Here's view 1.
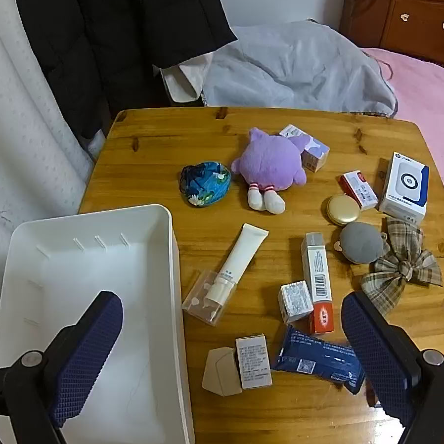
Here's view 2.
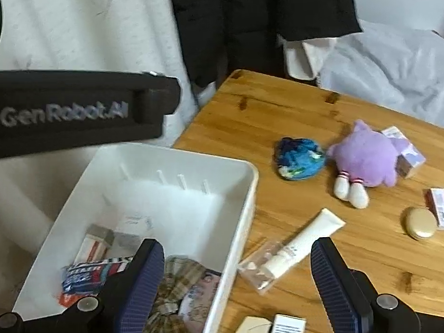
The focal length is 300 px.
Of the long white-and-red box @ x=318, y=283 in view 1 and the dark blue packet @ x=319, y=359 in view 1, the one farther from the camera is the long white-and-red box.
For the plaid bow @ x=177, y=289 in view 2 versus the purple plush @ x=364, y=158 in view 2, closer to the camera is the plaid bow.
